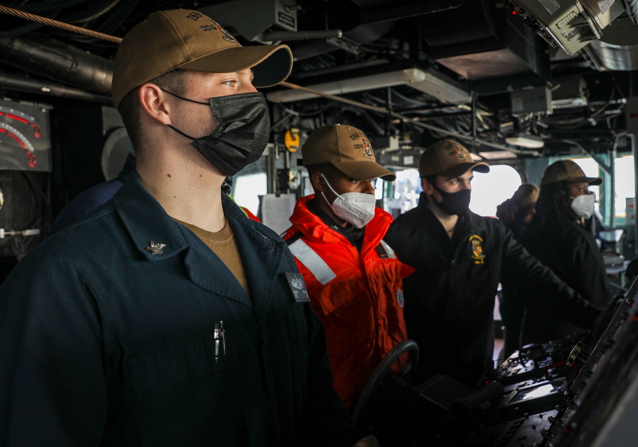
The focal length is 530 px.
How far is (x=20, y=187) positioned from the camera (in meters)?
3.56

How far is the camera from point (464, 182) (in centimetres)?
272

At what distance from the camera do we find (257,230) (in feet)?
4.28

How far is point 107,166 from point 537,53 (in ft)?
11.3

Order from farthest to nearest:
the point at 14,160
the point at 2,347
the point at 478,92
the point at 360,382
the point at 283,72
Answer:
the point at 478,92 > the point at 14,160 > the point at 360,382 > the point at 283,72 > the point at 2,347

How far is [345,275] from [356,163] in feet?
1.75

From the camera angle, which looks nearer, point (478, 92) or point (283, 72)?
point (283, 72)

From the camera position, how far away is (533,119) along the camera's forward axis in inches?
234

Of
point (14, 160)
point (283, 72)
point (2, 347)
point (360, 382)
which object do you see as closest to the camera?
point (2, 347)

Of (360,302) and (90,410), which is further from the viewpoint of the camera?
(360,302)

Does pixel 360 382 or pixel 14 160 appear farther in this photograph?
pixel 14 160

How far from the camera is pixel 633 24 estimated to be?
238cm

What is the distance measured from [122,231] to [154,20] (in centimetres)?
46

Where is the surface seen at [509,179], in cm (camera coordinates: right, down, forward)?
(447, -104, 1241)

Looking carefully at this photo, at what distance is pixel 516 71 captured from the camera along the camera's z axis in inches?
169

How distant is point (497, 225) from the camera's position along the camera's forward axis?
110 inches

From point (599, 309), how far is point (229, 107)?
7.00 feet

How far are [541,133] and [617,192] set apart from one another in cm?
390

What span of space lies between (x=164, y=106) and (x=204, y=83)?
10 cm

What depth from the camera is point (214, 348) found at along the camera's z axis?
1.03 m

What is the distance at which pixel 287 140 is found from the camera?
570 cm

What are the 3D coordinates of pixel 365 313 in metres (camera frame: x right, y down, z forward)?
(0.17, 0.33, 1.96)

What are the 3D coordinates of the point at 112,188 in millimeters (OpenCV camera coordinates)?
(-711, -122, 1823)
